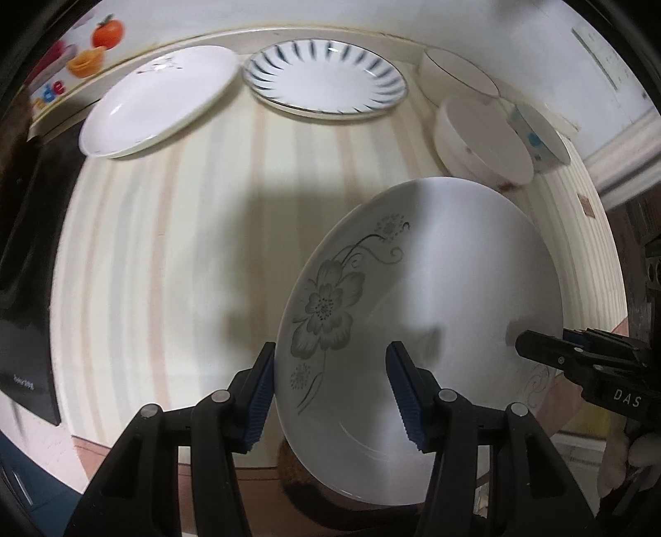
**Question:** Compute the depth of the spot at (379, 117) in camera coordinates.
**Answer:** 9.1 inches

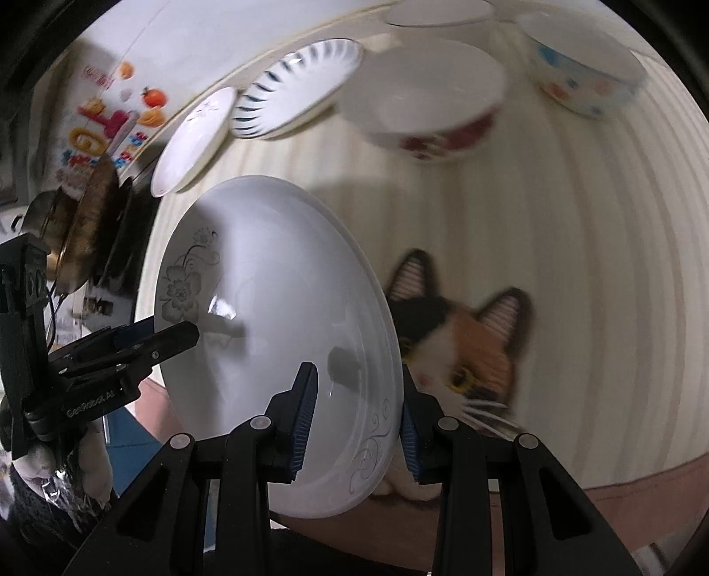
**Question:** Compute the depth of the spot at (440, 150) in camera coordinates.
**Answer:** 5.0 inches

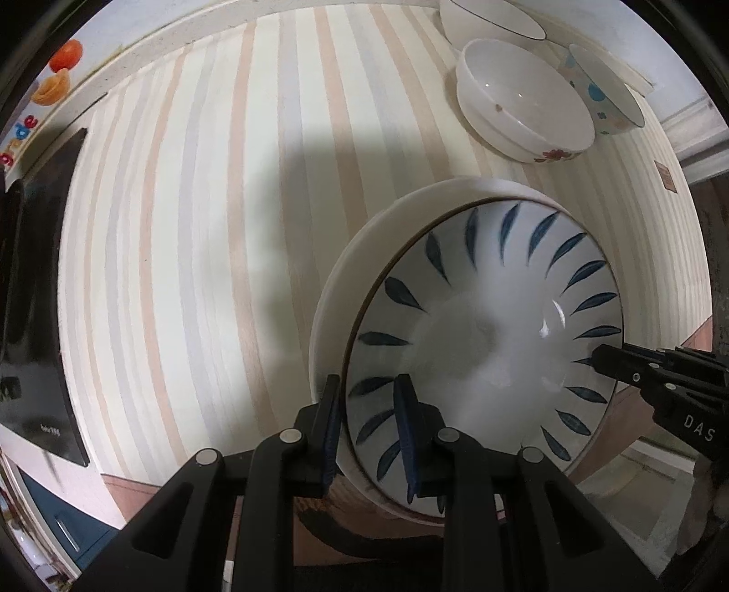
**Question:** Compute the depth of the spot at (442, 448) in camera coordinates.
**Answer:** 2.7 inches

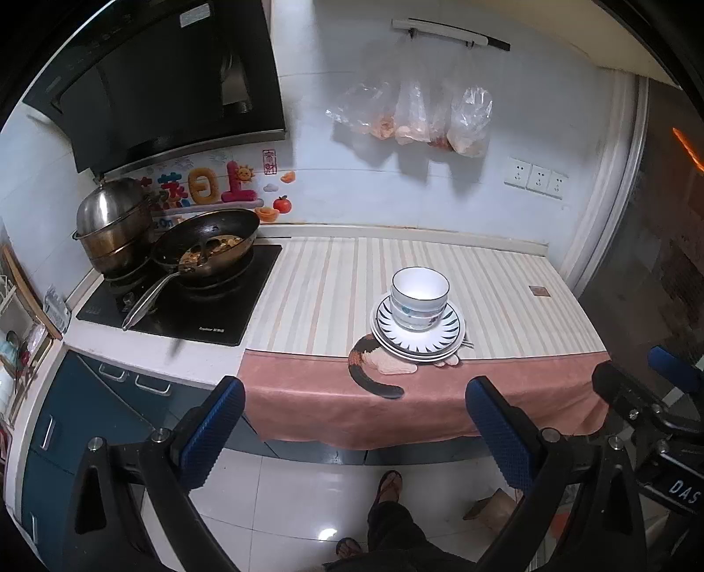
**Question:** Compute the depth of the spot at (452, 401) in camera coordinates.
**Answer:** 18.2 inches

